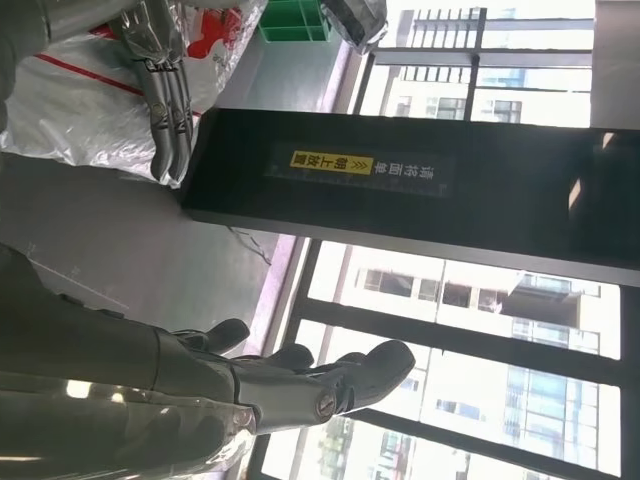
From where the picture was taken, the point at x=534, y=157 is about 45 centimetres away.
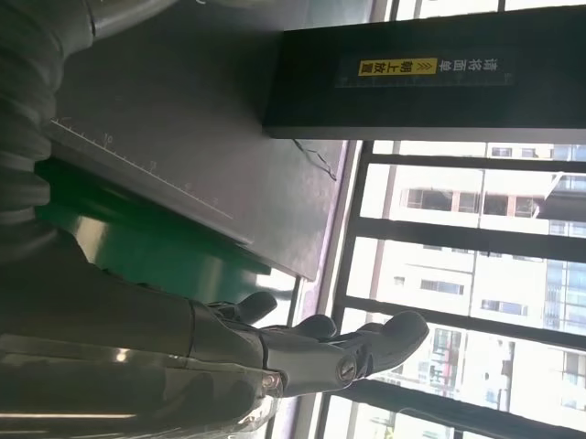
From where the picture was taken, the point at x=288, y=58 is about 54 centimetres away.
